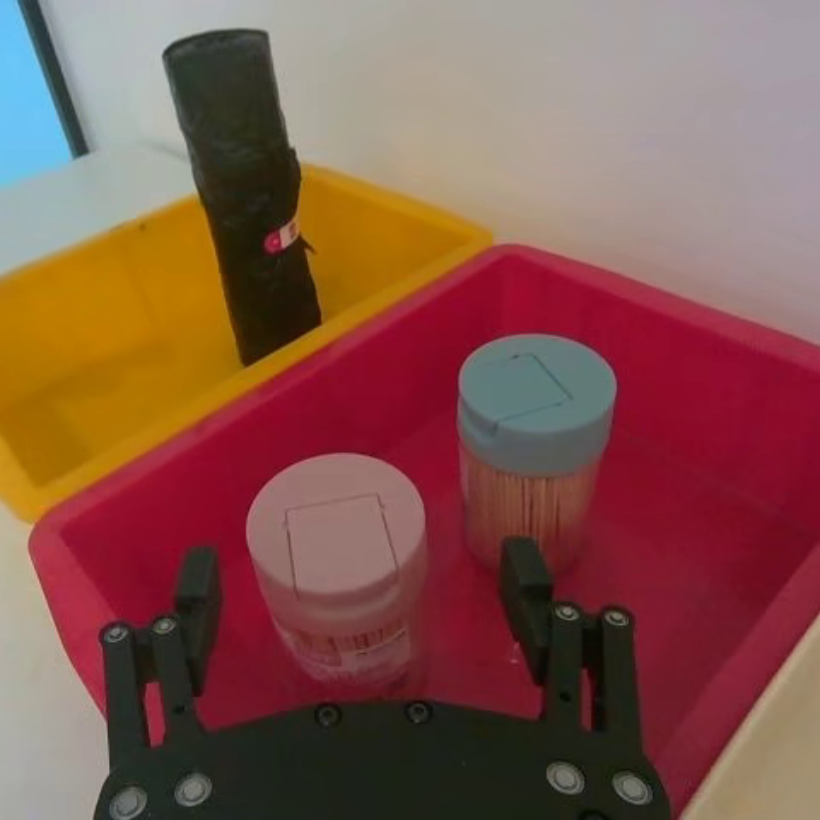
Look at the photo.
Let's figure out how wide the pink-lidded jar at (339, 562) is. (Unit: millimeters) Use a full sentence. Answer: The width of the pink-lidded jar at (339, 562) is 46 mm.
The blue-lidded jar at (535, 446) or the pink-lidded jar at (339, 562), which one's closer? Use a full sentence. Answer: When the pink-lidded jar at (339, 562) and the blue-lidded jar at (535, 446) are compared by distance to the camera, the closer is the pink-lidded jar.
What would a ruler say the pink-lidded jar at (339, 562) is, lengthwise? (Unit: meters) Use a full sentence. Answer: At full length, the pink-lidded jar at (339, 562) measures close to 0.066 m.
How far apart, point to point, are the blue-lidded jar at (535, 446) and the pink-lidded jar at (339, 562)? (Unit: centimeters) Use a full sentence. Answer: In the real scene, the blue-lidded jar at (535, 446) and the pink-lidded jar at (339, 562) are separated by 7.3 cm, point to point.
